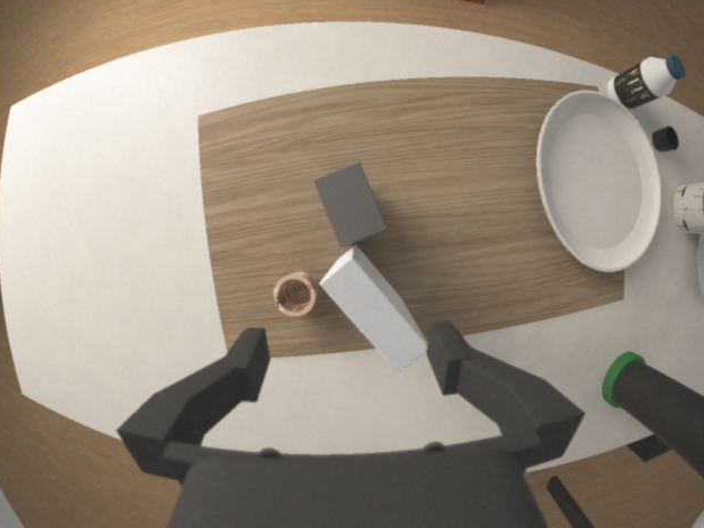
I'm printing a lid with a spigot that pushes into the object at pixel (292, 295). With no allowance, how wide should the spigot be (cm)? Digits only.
3.5

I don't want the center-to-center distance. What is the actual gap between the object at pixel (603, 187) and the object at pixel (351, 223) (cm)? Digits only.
19.5

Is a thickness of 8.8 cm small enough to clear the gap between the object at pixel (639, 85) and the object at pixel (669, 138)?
no

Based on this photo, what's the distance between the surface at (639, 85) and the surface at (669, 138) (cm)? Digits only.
14.1

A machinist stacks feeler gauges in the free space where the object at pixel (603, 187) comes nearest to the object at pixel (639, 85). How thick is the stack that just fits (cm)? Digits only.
1.1

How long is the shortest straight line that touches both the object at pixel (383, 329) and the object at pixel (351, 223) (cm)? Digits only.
0.5

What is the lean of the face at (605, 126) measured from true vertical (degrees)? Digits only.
88

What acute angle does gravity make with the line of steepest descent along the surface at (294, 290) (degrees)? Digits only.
90

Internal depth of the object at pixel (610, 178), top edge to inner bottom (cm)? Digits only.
2.0

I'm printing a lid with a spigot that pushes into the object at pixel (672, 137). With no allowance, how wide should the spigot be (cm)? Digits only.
3.5

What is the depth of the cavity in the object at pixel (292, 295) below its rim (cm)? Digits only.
3.2

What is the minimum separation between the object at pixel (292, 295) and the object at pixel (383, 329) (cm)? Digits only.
3.2

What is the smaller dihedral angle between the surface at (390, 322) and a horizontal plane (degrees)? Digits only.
0

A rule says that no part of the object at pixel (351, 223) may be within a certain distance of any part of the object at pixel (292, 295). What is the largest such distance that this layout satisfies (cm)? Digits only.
5.2

